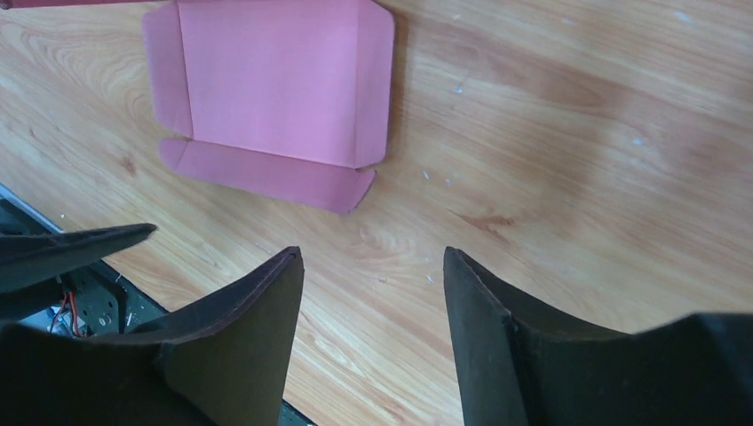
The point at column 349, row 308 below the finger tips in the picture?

yes

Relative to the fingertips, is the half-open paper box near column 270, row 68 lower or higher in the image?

higher

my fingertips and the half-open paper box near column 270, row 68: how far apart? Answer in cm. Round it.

11

